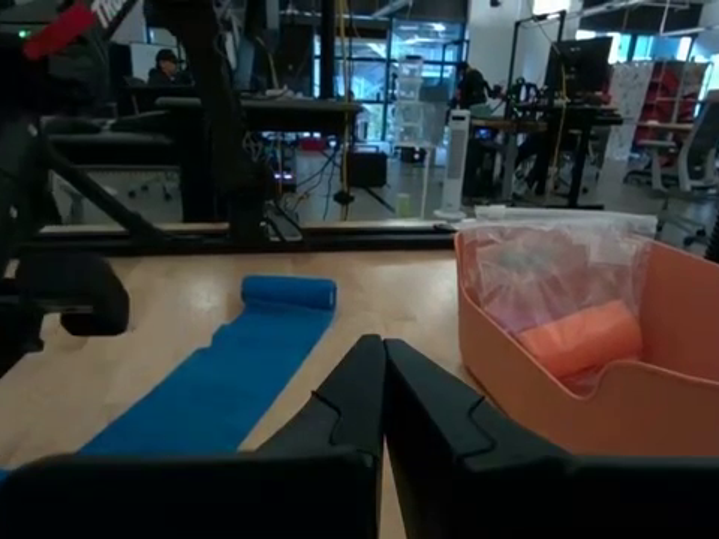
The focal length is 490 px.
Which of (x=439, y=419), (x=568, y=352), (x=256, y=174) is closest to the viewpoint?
(x=439, y=419)

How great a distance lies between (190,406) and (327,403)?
341 millimetres

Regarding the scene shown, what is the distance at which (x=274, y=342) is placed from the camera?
480mm

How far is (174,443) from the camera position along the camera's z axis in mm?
334

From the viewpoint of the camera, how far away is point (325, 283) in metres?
0.555

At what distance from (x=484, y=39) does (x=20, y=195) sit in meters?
5.684

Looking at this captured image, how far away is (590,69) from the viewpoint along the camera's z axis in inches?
161.41

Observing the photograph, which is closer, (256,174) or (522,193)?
(256,174)

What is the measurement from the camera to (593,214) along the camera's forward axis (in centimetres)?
46.1

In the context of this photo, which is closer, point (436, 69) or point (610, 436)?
point (610, 436)

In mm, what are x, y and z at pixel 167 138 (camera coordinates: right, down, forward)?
(-424, -288, 1044)

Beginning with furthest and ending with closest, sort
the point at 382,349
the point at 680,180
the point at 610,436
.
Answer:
1. the point at 680,180
2. the point at 610,436
3. the point at 382,349

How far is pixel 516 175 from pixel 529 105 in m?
0.711

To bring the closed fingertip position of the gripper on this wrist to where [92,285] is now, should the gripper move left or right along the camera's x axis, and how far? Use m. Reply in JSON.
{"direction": "left", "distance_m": 0.139}

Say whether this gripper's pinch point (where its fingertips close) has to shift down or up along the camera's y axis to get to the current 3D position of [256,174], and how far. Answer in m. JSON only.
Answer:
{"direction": "up", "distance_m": 0.156}

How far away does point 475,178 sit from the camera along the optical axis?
192.45 inches

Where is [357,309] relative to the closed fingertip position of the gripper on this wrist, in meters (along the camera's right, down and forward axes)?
(-0.009, 0.027, 0.455)

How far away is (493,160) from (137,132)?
4.250 metres

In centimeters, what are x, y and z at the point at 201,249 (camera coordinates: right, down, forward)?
(-23.8, -3.0, 71.9)

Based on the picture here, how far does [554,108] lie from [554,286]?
14.410 feet

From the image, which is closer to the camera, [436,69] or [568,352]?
[568,352]

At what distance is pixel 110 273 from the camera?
24.5 centimetres

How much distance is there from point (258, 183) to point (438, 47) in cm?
495.5

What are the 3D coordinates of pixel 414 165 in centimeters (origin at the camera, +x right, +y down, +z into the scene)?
(51.4, -99.1, 465.2)

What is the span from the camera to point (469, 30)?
5113 mm

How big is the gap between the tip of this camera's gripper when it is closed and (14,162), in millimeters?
275

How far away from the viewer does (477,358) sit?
1.376ft
